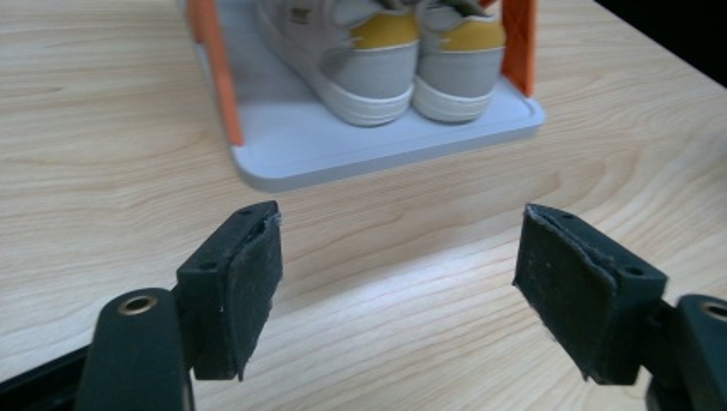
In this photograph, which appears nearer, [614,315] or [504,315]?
[614,315]

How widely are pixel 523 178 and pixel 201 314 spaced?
24.4cm

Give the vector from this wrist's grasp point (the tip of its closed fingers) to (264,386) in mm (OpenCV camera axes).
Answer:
(-50, 67, 40)

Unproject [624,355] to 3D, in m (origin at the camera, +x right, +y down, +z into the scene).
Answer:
(0.049, 0.028, 0.069)

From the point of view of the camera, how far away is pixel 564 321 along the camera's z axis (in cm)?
8.0

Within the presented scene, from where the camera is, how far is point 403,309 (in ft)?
0.61

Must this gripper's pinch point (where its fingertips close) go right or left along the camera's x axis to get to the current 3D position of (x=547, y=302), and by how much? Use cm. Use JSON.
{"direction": "right", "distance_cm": 3.3}

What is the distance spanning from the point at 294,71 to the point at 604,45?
0.38m

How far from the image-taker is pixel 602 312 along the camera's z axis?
0.07 meters

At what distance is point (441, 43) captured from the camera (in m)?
0.23

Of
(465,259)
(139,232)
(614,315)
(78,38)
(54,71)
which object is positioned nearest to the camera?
(614,315)

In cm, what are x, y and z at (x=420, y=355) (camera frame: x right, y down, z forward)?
(2.7, 7.0, 17.3)

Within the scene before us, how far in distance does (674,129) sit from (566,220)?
364 mm

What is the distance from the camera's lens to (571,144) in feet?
0.98

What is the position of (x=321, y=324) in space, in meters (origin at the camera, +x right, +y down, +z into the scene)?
(-0.020, 0.055, 0.173)

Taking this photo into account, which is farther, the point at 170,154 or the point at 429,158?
the point at 429,158

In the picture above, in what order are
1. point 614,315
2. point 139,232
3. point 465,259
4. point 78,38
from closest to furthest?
point 614,315 < point 139,232 < point 465,259 < point 78,38

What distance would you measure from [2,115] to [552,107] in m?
0.39

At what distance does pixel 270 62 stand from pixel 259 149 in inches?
3.60

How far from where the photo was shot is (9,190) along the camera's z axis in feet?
0.60

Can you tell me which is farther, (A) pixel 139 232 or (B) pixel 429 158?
(B) pixel 429 158

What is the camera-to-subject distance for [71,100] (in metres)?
0.23

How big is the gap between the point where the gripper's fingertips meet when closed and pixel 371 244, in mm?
93

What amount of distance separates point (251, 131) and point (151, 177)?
6.2 centimetres

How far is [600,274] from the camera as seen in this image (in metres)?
0.07

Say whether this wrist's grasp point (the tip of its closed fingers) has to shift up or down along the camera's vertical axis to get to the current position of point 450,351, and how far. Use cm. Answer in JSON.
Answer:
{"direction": "down", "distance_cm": 6.2}

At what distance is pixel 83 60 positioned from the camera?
0.25m
